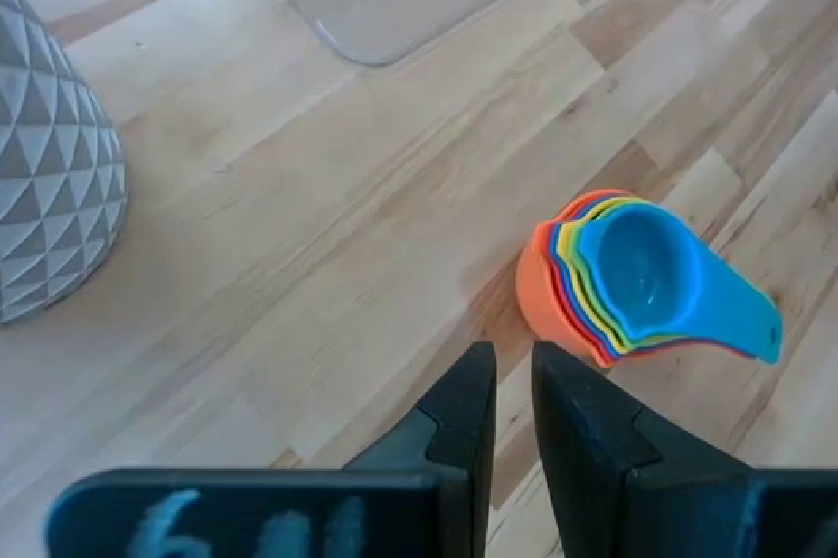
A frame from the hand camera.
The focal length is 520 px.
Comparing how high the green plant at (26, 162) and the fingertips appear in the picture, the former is higher.
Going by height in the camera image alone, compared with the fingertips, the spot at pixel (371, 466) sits lower.
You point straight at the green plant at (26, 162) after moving 13.9 centimeters to the left and 3.6 centimeters up.
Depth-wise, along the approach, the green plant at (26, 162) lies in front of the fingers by 5.2 centimeters.
